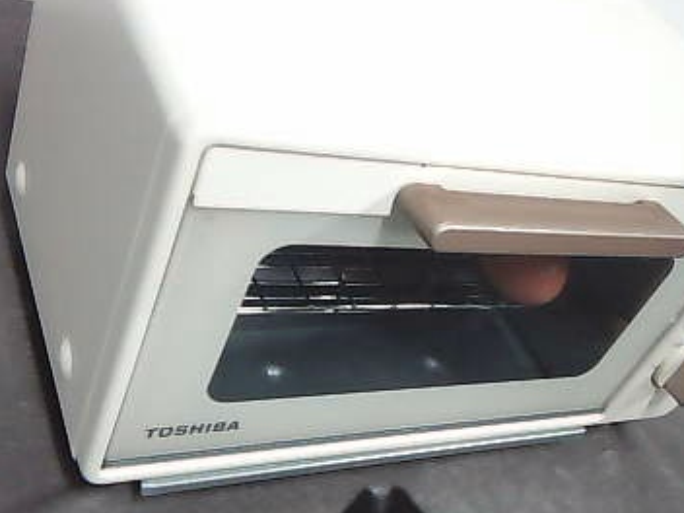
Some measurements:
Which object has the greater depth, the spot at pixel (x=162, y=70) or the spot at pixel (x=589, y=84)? spot at pixel (x=589, y=84)
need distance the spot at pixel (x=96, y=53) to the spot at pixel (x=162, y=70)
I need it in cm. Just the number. 6.9
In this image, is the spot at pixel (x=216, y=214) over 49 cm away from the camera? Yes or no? No.
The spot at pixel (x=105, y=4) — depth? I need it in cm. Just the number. 33.1
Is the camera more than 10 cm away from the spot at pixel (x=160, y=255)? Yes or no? Yes.
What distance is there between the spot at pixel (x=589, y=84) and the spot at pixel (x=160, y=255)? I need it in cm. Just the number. 22.9
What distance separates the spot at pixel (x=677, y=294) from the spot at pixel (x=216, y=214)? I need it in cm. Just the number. 26.9
